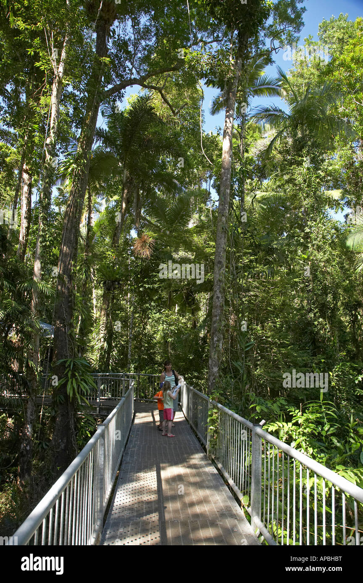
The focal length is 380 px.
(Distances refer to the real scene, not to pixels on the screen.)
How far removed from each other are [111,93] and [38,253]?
5865 mm

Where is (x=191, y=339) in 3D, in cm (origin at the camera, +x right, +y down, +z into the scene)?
(41, 191, 1489)

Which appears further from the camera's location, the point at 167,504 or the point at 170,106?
the point at 170,106

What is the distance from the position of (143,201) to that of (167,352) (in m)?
7.82

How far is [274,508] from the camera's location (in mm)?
4164

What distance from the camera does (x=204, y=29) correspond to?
15516 mm

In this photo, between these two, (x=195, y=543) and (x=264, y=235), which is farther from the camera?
(x=264, y=235)

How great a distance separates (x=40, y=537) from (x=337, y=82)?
74.5 ft

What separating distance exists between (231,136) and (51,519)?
27.2ft

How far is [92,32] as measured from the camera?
37.0 ft

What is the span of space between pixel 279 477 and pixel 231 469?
163 cm

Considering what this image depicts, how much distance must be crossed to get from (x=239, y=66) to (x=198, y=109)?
41.7 ft

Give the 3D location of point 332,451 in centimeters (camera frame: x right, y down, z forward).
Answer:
(209, 221, 523)

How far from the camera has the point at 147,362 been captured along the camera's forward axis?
17.4 meters

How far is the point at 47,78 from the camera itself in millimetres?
10672

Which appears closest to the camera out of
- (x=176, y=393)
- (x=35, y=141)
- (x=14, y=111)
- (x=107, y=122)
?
(x=176, y=393)

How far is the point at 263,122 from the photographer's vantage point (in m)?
18.1

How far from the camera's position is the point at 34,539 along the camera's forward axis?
6.72 ft

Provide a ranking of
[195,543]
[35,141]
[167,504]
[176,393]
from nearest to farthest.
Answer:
[195,543], [167,504], [176,393], [35,141]

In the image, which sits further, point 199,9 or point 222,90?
point 199,9

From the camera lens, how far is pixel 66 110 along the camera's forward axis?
11125 millimetres

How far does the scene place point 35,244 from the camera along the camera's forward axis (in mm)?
11148

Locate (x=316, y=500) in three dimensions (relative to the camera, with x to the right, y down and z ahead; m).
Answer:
(0.96, 1.48, 2.68)
